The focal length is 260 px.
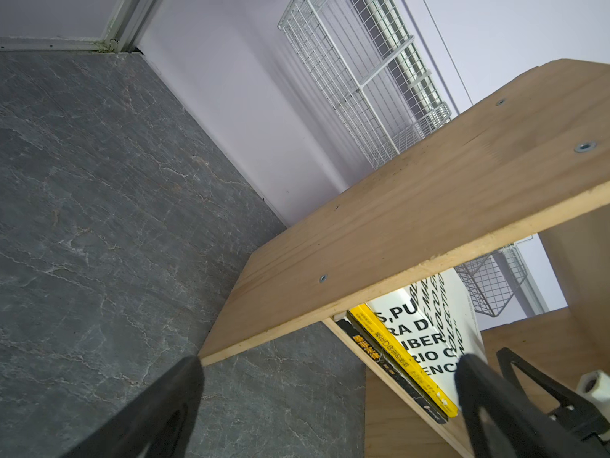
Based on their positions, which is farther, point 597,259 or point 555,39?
point 555,39

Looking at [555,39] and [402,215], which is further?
[555,39]

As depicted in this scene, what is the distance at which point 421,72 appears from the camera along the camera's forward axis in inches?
15.69

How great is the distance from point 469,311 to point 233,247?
1.259 ft

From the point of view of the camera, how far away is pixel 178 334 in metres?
0.342

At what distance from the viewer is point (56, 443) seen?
23.6cm

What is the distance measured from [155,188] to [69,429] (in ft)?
0.900

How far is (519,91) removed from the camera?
0.787 ft

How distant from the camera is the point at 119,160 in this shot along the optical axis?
383 mm

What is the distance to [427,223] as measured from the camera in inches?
8.09

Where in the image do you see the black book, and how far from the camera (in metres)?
(369, 350), 0.244 metres

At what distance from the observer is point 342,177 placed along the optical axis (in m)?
0.562

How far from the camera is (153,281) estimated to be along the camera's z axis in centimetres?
34.7

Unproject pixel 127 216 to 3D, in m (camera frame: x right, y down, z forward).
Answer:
(-0.233, -0.016, 0.358)

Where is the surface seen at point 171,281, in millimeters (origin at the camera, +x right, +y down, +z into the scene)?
(-179, 66, 364)

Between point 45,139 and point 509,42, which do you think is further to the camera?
point 509,42

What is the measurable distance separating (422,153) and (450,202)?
0.373ft

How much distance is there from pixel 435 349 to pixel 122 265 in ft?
1.200

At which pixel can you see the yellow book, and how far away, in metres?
(409, 363), 0.254 metres
